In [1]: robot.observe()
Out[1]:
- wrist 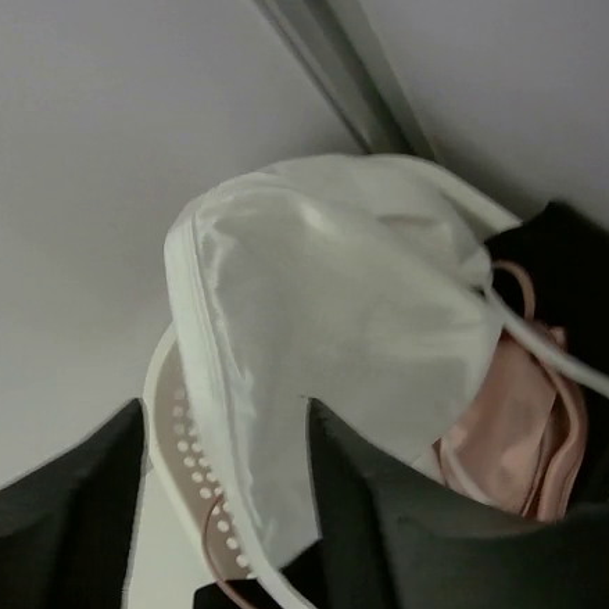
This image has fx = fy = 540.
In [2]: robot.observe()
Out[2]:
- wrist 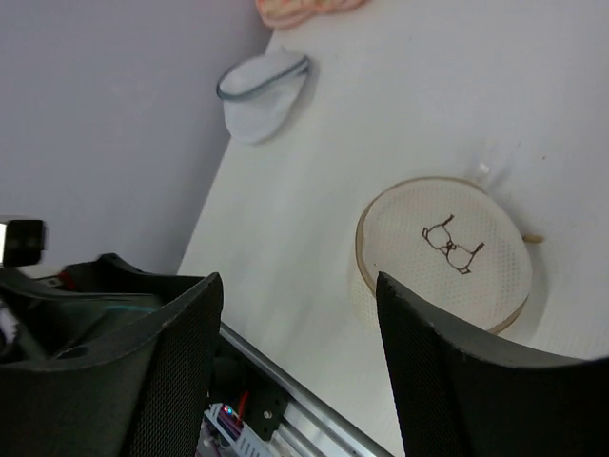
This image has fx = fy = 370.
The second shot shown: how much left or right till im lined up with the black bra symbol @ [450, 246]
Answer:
right 5.7 inches
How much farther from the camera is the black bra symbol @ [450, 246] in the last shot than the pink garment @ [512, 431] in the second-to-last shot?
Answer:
5.5 inches
